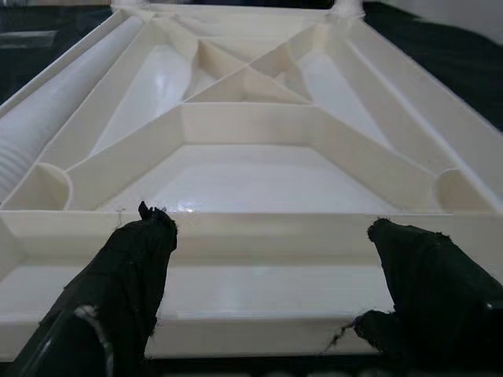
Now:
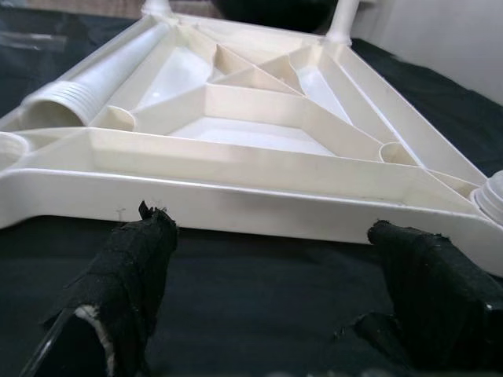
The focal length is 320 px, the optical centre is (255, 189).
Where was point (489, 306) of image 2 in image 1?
on the gripper
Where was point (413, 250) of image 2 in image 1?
on the gripper
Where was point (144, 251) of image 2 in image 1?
on the gripper
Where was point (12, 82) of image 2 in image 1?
out of view
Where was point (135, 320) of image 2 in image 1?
on the gripper
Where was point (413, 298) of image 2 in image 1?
on the gripper
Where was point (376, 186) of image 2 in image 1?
hidden
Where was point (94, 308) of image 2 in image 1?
on the gripper
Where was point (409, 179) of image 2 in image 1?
hidden
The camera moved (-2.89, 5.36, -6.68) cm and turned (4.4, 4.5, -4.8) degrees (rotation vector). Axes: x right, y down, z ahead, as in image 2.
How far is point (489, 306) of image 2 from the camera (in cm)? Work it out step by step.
In image 1: it moves with the camera, so can't triangulate
Depth ~ 6.0 cm
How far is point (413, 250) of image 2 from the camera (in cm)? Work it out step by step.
In image 1: it moves with the camera, so can't triangulate
Depth ~ 8.1 cm
